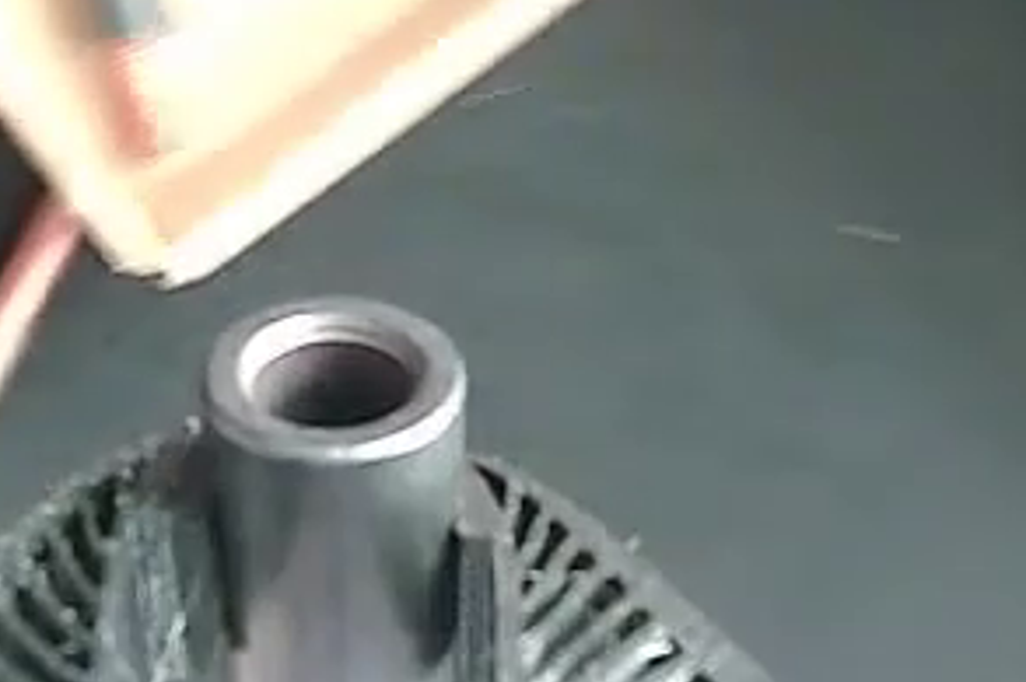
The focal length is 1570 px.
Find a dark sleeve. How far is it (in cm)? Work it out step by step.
Location: (323, 547)
Edge pixels: (219, 554), (464, 543)
Size in the image = sqrt((464 - 219)^2 + (554 - 543)^2) = 245 px
Real size ≈ 1.9 cm
Distance from the camera = focal length * real size / size in the image = 1570 * 1.9 / 245 = 12.2 cm
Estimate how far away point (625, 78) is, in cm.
33.4
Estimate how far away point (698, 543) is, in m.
0.35
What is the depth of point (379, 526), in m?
0.11
